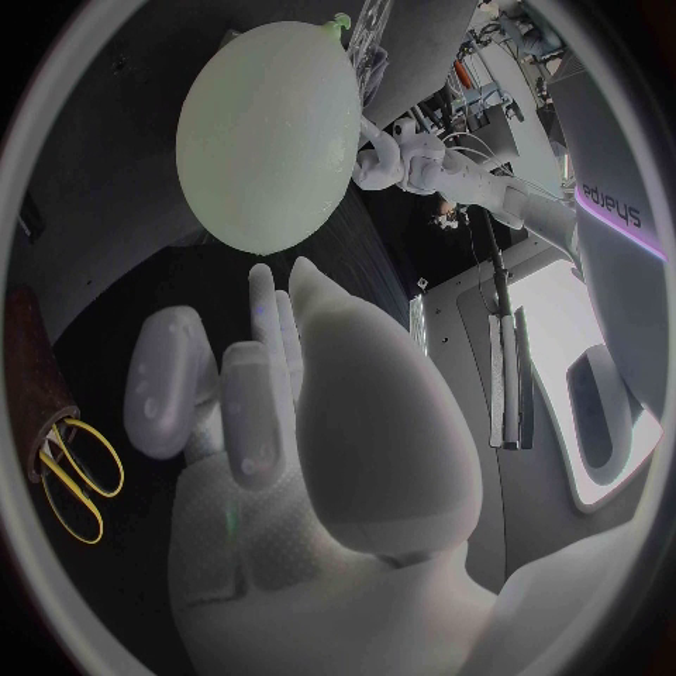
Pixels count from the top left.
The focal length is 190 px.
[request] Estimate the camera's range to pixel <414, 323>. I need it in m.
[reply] 2.59 m
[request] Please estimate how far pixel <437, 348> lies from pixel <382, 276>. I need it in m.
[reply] 0.95 m
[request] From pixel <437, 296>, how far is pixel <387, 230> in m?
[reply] 1.10 m
